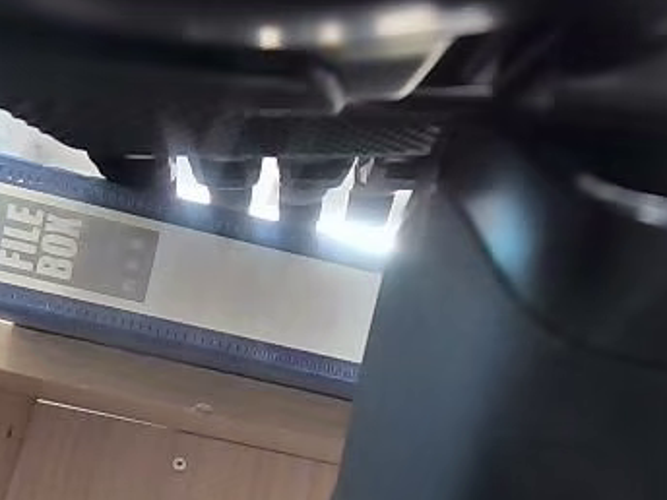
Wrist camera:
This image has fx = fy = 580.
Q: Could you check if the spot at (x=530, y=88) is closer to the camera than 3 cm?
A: No.
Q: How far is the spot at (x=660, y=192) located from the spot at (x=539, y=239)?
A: Around 1.1 cm.
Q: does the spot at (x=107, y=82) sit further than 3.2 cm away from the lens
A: Yes.
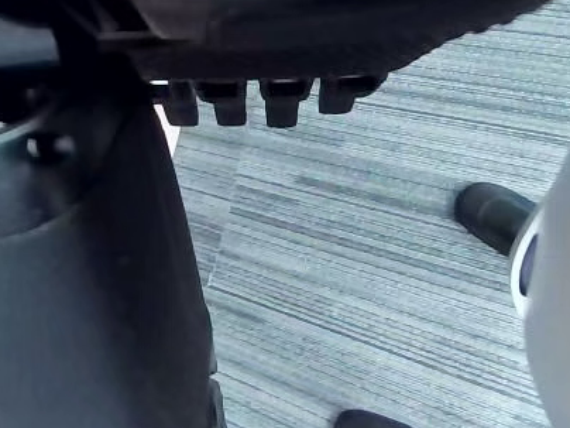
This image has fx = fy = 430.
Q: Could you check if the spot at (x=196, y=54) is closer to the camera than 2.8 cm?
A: No.
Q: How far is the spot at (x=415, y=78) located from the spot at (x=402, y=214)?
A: Around 18.4 cm.
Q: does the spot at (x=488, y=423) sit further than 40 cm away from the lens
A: Yes.
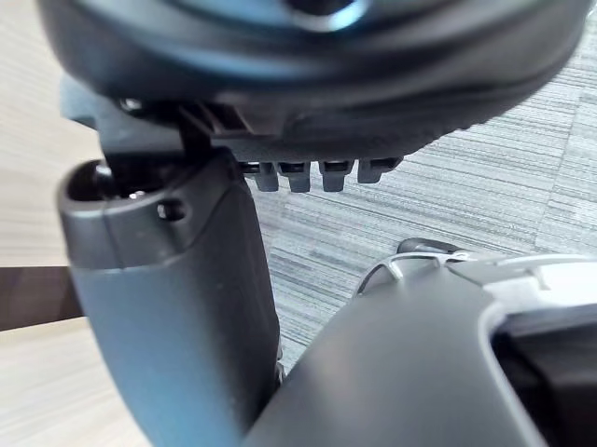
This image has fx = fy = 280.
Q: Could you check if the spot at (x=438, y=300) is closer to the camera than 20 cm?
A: Yes.
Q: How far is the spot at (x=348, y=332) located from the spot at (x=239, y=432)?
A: Around 3.7 cm.
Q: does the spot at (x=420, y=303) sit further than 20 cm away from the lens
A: No.
